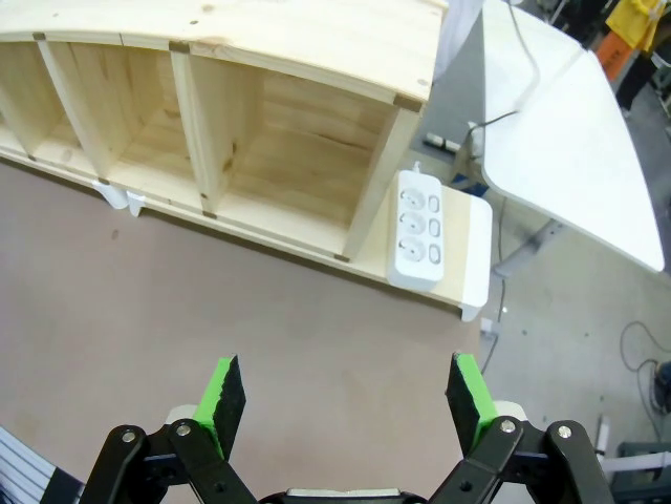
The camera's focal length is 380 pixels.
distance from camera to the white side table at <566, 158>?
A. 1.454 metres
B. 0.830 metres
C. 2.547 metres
B. 0.830 metres
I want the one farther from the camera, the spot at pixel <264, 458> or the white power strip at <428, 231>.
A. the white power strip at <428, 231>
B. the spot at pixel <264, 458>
A. the white power strip at <428, 231>
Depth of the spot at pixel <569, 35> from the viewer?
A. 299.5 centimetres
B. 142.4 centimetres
A. 299.5 centimetres
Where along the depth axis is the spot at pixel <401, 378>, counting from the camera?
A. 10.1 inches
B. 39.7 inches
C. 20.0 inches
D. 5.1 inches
C. 20.0 inches
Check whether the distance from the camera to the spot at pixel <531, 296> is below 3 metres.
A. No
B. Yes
B. Yes
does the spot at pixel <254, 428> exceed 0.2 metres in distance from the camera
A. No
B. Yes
B. Yes
